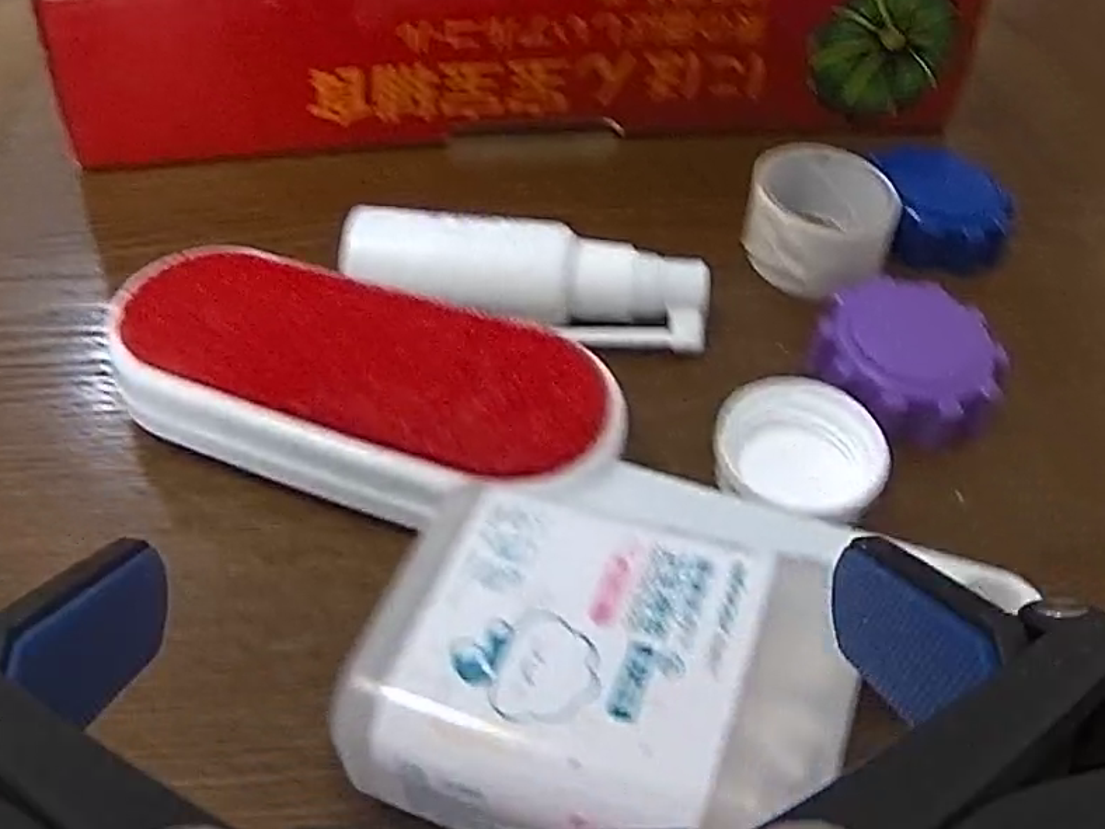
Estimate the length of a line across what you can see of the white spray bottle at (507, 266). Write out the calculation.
Physical size: about 10.0 cm
Opposite edges: (344, 223), (705, 320)
Apparent size = sqrt((705 - 344)^2 + (320 - 223)^2) = 374 px
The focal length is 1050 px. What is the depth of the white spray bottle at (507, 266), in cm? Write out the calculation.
Distance from the camera = focal length * physical size / apparent size = 1050 * 10.0 / 374 = 28.1 cm
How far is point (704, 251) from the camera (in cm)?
31.7
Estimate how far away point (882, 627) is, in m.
0.119
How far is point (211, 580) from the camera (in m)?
0.225
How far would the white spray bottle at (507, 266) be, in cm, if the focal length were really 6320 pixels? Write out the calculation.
Distance from the camera = focal length * physical size / apparent size = 6320 * 10.0 / 374 = 169.0 cm
